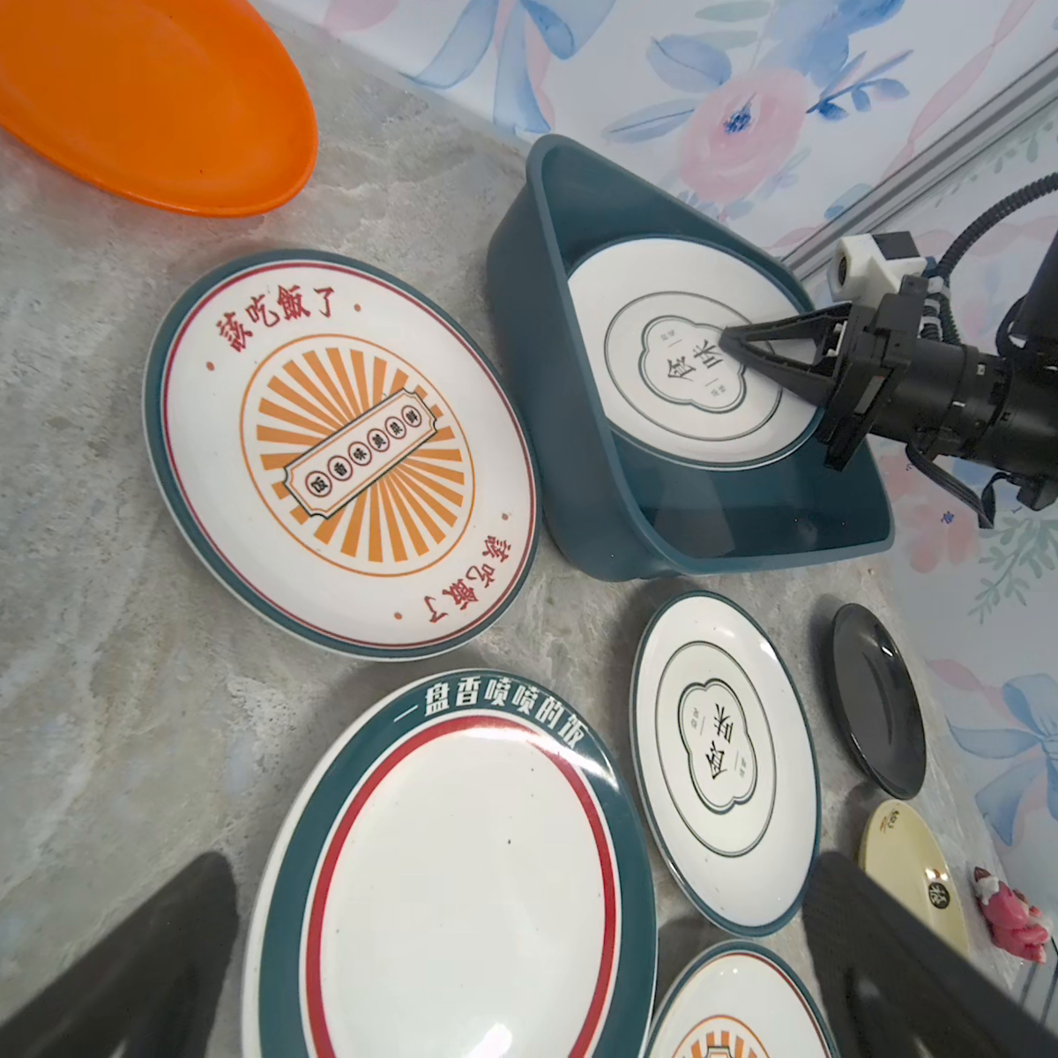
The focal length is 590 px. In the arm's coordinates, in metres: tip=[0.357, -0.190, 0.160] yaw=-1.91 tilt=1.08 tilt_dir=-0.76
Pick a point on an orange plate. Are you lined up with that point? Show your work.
Orange plate: pixel (155, 93)
Where the gripper would land, going straight down: (279, 867)
Gap right in the picture ≈ -0.105 m
Gap up in the picture ≈ 0.288 m
Picture right, in the arm's axes = (cos(yaw), sin(yaw)) = (cos(-1.91), sin(-1.91)) = (-0.333, -0.943)
Picture up, in the arm's axes = (-sin(yaw), cos(yaw)) = (0.943, -0.333)
Move = gap right * picture right + gap up * picture up = -0.105 * (-0.333, -0.943) + 0.288 * (0.943, -0.333) = (0.307, 0.003) m
New position = tip + move = (0.357, -0.190) + (0.307, 0.003) = (0.664, -0.187) m
Length of the move = sqrt(0.307^2 + 0.003^2) = 0.307 m
Lined up (within 0.02 m)? 0.307 >= 0.02, so no
